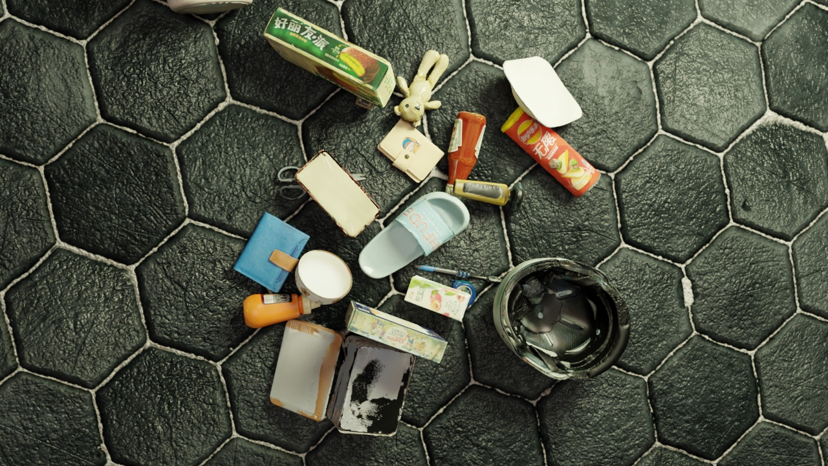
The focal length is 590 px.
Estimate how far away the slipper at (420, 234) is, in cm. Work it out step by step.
Opposite edges: (361, 270), (461, 200)
Physical span across the line of sight: about 24.0 cm
Apparent span = sqrt((461 - 361)^2 + (270 - 200)^2) = 122 px
Depth = focal length * physical span / apparent span = 590 * 24.0 / 122 = 116.1 cm
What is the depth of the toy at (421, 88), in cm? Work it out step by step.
Opposite edges: (429, 50), (415, 127)
Physical span across the line of sight: about 15.6 cm
Apparent span = sqrt((429 - 415)^2 + (127 - 50)^2) = 78 px
Depth = focal length * physical span / apparent span = 590 * 15.6 / 78 = 118.0 cm
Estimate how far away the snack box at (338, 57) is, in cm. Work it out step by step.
Opposite edges: (264, 29), (393, 92)
Physical span across the line of sight: about 26.9 cm
Apparent span = sqrt((393 - 264)^2 + (92 - 29)^2) = 144 px
Depth = focal length * physical span / apparent span = 590 * 26.9 / 144 = 110.2 cm
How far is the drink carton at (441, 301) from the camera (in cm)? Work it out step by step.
Opposite edges: (408, 286), (466, 308)
Physical span across the line of sight: about 12.6 cm
Apparent span = sqrt((466 - 408)^2 + (308 - 286)^2) = 62 px
Depth = focal length * physical span / apparent span = 590 * 12.6 / 62 = 119.9 cm
